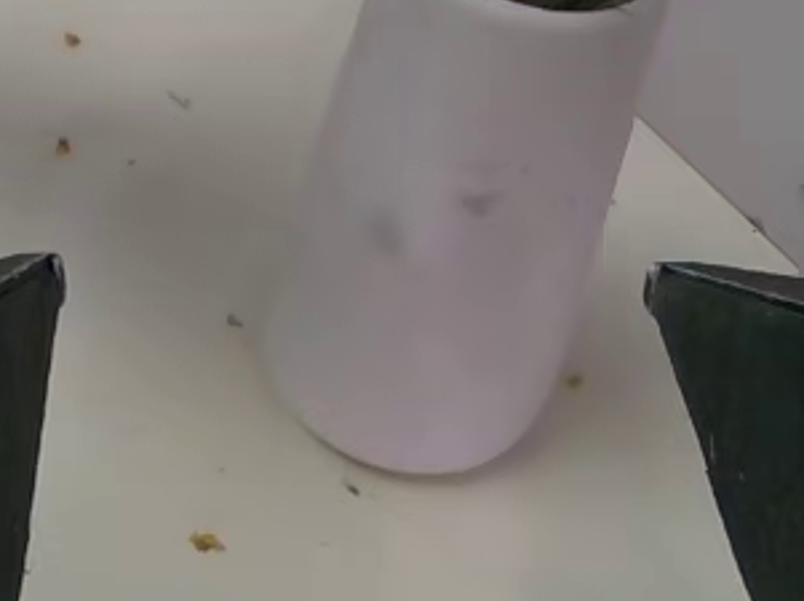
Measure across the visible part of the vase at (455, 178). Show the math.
Real span ≈ 6.6 cm
Opposite edges: (322, 137), (602, 224)
Span in the image = √((602 − 322)² + (224 − 137)²) = 293 px
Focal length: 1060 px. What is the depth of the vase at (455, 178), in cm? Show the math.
Depth = focal length × real span ÷ span in the image = 1060 × 6.6 ÷ 293 = 23.9 cm
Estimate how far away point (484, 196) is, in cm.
21.5
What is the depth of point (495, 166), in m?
0.211
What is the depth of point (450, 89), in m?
0.203
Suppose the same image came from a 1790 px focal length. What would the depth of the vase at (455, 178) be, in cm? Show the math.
Depth = focal length × real span ÷ span in the image = 1790 × 6.6 ÷ 293 = 40.3 cm
